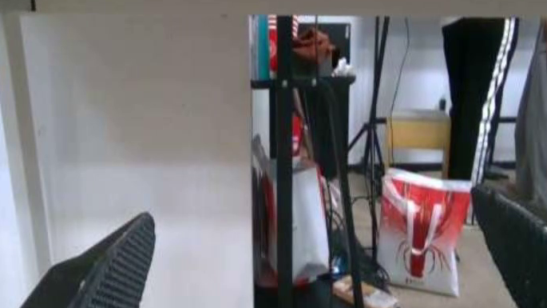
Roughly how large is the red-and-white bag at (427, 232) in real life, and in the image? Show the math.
True size ≈ 26.0 cm
Edges: (380, 226), (458, 237)
Size in pixels = √((458 - 380)² + (237 - 226)²) = 79 px
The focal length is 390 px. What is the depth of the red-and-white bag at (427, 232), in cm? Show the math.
Depth = focal length × true size / size in pixels = 390 × 26.0 / 79 = 128.4 cm
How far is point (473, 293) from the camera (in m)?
1.389
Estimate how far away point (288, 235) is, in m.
1.033
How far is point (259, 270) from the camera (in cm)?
121.3
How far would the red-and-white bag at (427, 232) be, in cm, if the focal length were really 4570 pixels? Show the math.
Depth = focal length × true size / size in pixels = 4570 × 26.0 / 79 = 1504.1 cm
